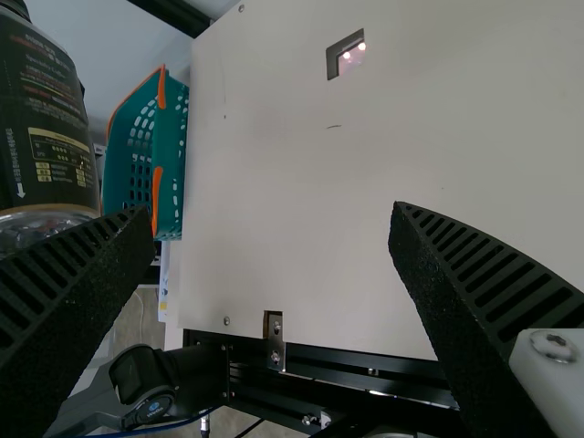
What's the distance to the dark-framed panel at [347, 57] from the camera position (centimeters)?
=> 47.9 cm
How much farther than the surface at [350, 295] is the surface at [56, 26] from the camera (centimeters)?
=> 35.0 cm
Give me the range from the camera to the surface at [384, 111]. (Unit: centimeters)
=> 42.9 cm
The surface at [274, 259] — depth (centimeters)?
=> 52.4 cm
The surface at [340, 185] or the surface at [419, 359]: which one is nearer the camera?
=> the surface at [419, 359]
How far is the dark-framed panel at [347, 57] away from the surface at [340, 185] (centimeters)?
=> 17.6 cm
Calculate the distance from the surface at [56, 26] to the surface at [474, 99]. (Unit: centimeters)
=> 87.3 cm
